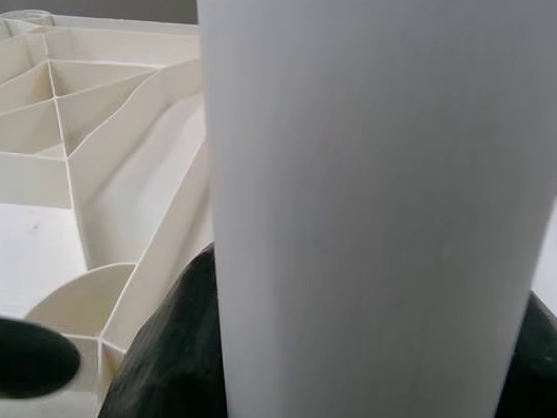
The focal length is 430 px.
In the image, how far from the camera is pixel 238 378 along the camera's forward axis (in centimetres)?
5.8

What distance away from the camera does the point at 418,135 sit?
1.80 inches

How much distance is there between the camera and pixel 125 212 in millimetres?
261

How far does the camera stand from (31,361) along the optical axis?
0.373 ft

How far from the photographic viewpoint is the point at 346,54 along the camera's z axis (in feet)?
0.142

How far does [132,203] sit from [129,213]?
0.037ft

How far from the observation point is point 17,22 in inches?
16.36

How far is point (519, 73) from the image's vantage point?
0.044 meters

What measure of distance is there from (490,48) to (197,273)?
5.1 cm

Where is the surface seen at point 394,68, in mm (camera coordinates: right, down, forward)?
(12, -14, 43)

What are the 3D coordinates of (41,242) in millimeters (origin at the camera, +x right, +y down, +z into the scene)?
(-133, 19, 246)

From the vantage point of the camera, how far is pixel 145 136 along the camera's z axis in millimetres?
337

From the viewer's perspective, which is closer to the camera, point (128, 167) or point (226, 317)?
point (226, 317)

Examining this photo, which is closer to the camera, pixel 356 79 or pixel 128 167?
pixel 356 79

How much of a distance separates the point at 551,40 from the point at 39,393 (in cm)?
13.2
